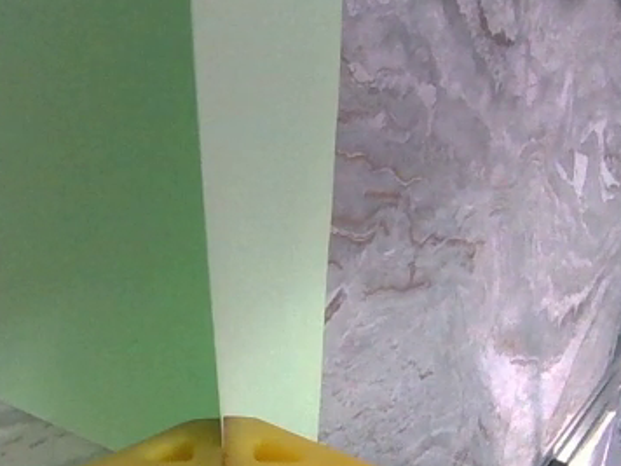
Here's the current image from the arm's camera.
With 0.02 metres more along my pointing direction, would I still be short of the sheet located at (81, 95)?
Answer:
no
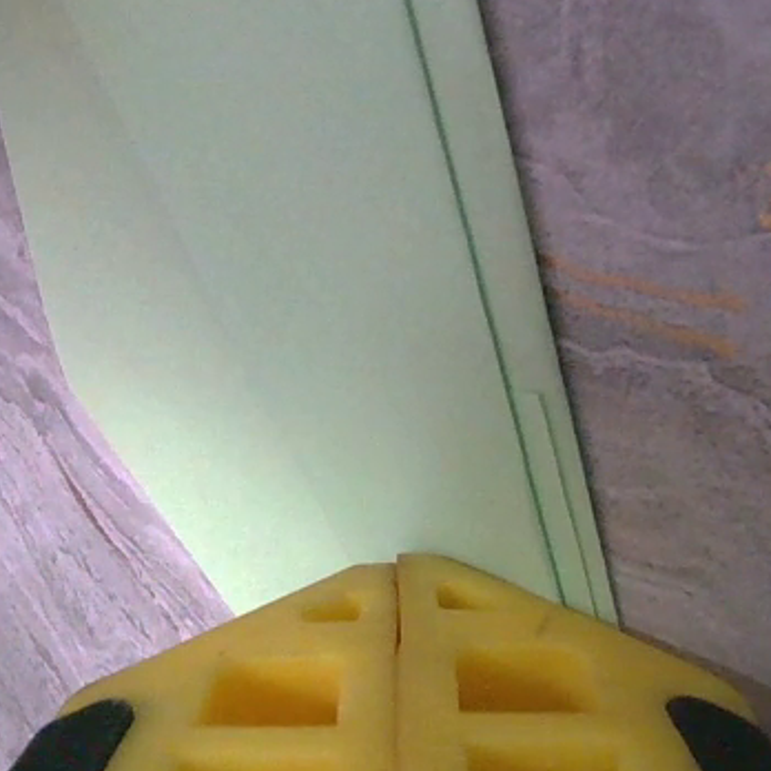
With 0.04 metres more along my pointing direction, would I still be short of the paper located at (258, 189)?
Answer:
no
